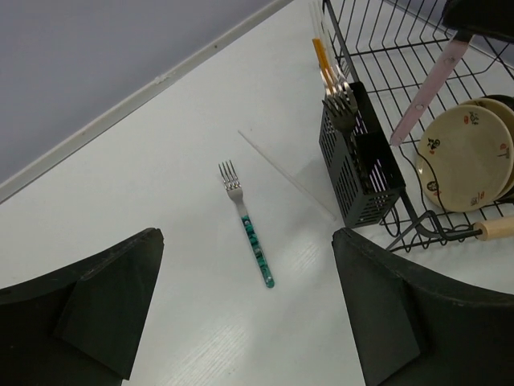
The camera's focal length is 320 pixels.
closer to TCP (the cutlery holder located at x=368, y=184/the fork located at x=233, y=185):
The cutlery holder
